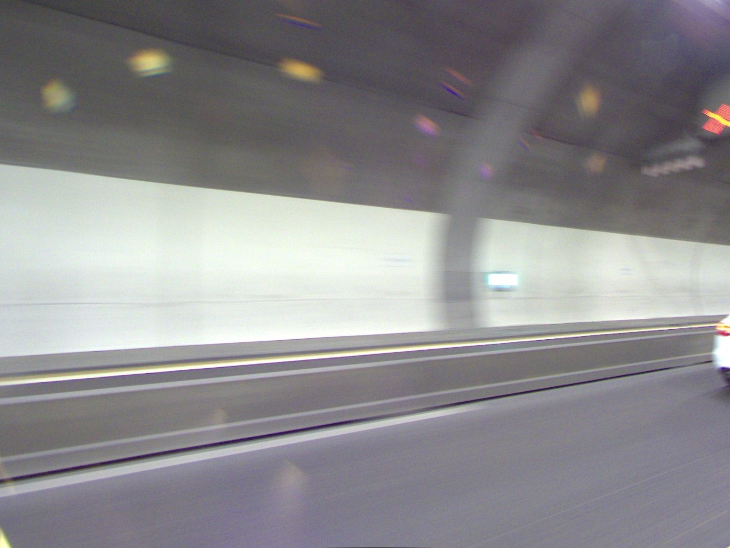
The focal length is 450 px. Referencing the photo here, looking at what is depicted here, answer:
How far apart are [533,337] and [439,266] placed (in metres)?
2.93

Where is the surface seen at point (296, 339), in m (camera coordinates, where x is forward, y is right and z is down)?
(9.59, -1.44, 1.33)

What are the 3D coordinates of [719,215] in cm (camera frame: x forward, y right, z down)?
(1800, 1459, -231)

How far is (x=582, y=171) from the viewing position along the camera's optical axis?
13.1m

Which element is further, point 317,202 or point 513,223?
point 513,223

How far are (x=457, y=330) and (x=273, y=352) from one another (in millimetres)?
5200

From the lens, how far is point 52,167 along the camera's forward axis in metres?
7.64

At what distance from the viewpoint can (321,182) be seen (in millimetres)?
9857

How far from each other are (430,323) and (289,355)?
4.68 meters

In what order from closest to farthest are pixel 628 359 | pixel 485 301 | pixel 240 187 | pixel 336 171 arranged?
pixel 628 359, pixel 240 187, pixel 336 171, pixel 485 301

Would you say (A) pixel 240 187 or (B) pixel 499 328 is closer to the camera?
(A) pixel 240 187

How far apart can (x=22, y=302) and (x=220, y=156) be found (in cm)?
407

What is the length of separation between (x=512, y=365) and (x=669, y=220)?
14.8 m

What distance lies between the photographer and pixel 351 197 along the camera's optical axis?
1029 cm

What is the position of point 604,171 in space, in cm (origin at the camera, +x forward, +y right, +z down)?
(1350, 731, -301)

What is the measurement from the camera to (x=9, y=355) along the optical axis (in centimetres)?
732

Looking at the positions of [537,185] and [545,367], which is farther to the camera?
[537,185]

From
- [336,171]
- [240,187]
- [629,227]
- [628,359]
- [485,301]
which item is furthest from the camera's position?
[629,227]

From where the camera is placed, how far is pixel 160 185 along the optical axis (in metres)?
8.46

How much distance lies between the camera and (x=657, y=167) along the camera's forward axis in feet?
42.5

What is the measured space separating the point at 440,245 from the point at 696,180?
35.5 ft

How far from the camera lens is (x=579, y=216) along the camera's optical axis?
558 inches

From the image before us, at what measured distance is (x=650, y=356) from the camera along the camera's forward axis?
7220mm
